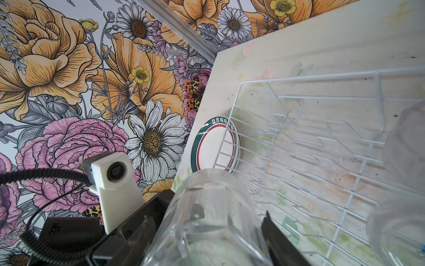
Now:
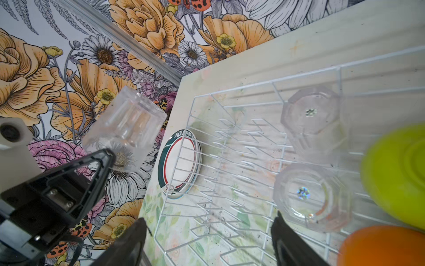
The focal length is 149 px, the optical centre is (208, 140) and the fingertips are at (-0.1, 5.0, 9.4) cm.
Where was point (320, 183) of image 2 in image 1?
out of view
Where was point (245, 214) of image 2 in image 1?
[293, 224]
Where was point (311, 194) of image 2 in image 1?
out of view
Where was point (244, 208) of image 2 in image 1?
[292, 218]
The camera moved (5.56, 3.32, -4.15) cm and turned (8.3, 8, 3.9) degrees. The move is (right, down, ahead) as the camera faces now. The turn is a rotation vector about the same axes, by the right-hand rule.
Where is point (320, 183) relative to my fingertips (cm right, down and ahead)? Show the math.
Match in image 1: out of view, so can't triangulate
Depth by eye: about 15.7 cm
Right of the camera: about 11.8 cm
Down from the camera: about 4.2 cm
Offset = (right, down, depth) - fingertips = (11.8, 4.2, 15.7) - (-0.1, 5.0, 9.4) = (11.9, -0.8, 6.3) cm
Would closing now pinch that exact spot? no
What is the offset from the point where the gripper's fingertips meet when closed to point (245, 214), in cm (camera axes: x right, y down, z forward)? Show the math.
Match in image 1: (293, 224)
Lens distortion: small
Corrected for the turn = (293, 224) rotated by (-8.3, -8, -3.9) degrees = (280, 242)
Disparity in x = 280 - 245 = 35 px
Pixels from centre = 280 - 208 = 72 px
Depth = (focal length * move right - pixels from centre * move ahead) / disparity = (149 * 5.56 - 72 * (-4.15)) / 35 = (828.44 - (-298.8)) / 35 = 1127.24 / 35 = 32.2 cm
Right of the camera: about 8.0 cm
Down from the camera: about 14.9 cm
Offset = (right, down, depth) - fingertips = (8.0, 14.9, 32.2) - (-0.1, 5.0, 9.4) = (8.1, 9.9, 22.8) cm
Would closing now pinch that exact spot? no
